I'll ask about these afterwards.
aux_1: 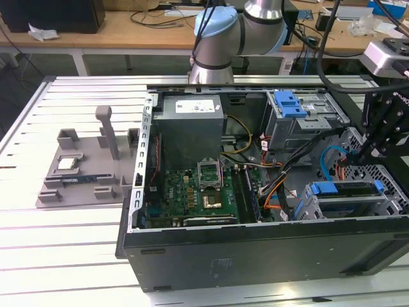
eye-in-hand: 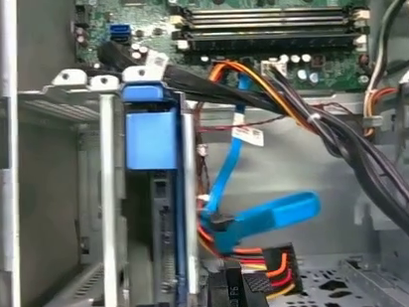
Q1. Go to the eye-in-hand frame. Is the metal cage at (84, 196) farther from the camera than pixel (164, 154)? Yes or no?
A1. yes

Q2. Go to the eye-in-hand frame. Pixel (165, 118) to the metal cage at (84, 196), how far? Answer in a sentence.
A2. The distance separating pixel (165, 118) and the metal cage at (84, 196) is roughly 18.3 centimetres.

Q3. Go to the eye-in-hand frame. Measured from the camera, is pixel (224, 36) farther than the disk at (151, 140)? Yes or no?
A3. yes

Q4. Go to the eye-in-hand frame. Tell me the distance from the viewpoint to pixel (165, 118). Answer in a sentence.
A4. The distance from the camera to pixel (165, 118) is 18.4 centimetres.

